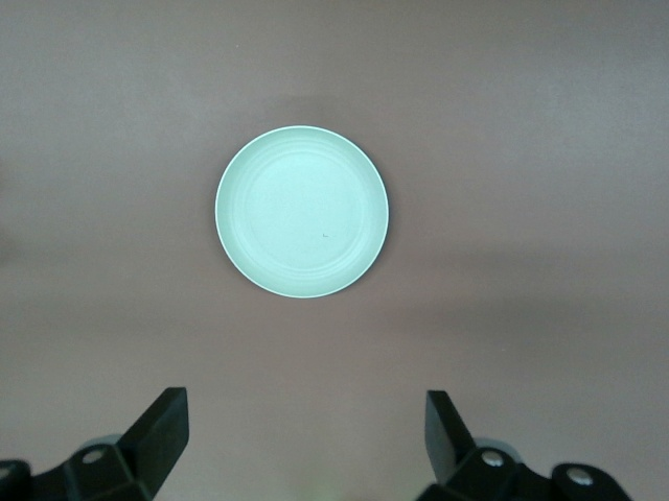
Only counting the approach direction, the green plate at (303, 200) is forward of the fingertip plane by 392 mm.
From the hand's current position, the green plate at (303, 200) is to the left.
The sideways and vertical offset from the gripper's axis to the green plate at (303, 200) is 30 mm to the left and 84 mm up.
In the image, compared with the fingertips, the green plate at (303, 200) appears higher.
